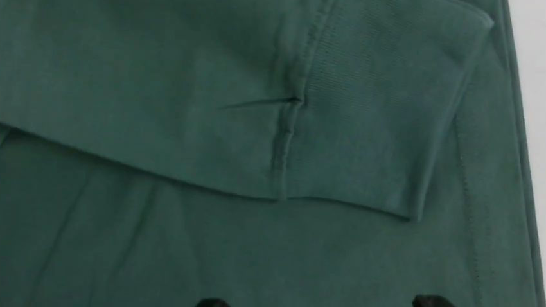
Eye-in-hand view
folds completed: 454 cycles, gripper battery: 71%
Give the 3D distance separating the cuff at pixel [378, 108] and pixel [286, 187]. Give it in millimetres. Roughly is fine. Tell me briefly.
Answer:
approx 50 millimetres
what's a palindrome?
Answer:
It's a word or phrase that reads the same forwards and backwards.
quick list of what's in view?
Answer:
green long-sleeved garment, pale surface, dark gripper tips
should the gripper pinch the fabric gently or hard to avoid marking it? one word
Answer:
gently
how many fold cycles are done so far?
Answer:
454 cycles
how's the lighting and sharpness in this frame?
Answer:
dim and slightly soft
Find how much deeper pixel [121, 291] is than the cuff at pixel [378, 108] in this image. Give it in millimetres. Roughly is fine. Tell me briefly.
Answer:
About 39 millimetres.
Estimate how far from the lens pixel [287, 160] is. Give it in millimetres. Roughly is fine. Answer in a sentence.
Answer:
The depth is 243 millimetres.
